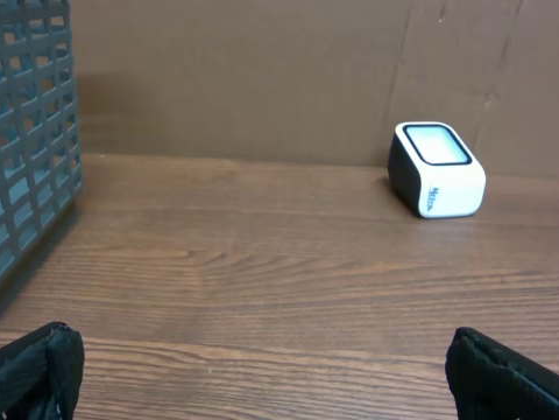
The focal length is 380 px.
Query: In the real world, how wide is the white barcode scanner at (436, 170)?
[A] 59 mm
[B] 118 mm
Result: [B] 118 mm
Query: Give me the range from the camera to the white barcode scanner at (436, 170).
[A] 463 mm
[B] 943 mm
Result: [A] 463 mm
